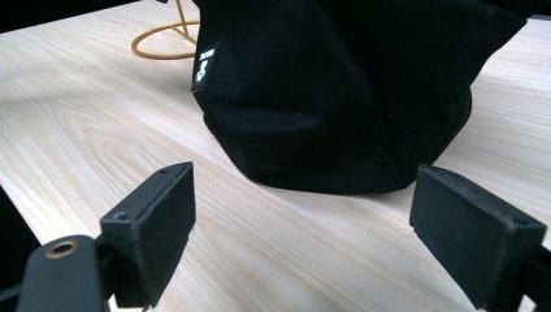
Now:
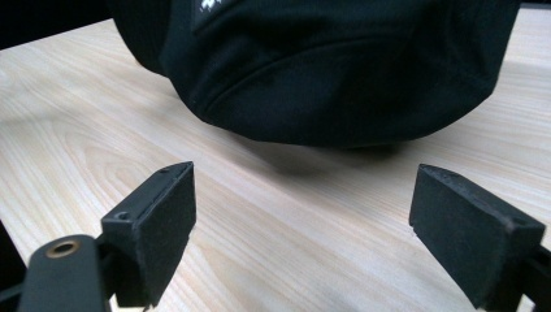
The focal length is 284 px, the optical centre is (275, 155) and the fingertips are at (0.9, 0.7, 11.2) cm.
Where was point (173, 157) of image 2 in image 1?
[169, 139]
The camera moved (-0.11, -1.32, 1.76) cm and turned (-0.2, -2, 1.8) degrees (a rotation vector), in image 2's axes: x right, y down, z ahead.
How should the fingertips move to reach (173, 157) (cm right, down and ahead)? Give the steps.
Same point in image 1: (169, 139)
Lens distortion: small
Corrected for the turn = (169, 139) rotated by (0.2, 2, -1.8) degrees = (180, 141)
Disparity in y = 141 - 157 = -16 px
Pixels from centre = 141 - 155 = -14 px
Depth = (focal length × move down - pixels from centre × move ahead) / disparity = (284 × (-1.32) - (-14) × 1.76) / (-16) = (-374.88 - (-24.64)) / (-16) = -350.24 / (-16) = 21.9 cm
Right of the camera = (x - centre x) × depth / focal length = (173 - 275) × 21.9 / 284 = -7.9 cm
Down from the camera = (y - centre y) × depth / focal length = (157 - 155) × 21.9 / 284 = 0.2 cm
From the fingertips = (right, down, depth) - fingertips = (-7.9, 0.2, 21.9) - (0.9, 0.7, 11.2) = (-8.8, -0.5, 10.7) cm
Would closing now pinch that exact spot? no
